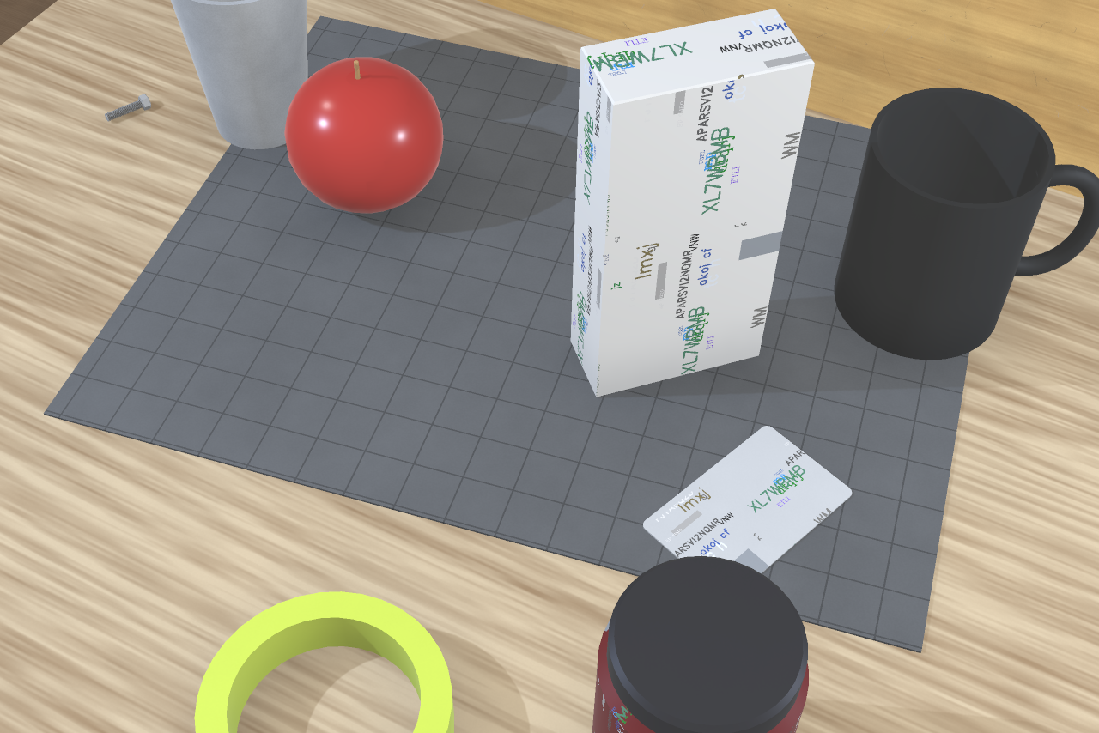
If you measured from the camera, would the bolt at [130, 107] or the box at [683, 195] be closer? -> The box is closer to the camera.
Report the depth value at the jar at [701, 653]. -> It's 481 millimetres away.
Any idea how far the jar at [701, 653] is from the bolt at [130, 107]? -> Roughly 510 millimetres in a straight line.
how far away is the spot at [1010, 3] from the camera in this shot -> The camera is 1040 millimetres from the spot at [1010, 3].
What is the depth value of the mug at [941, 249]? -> 647 millimetres or so.
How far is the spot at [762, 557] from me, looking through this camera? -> 628 millimetres or so.
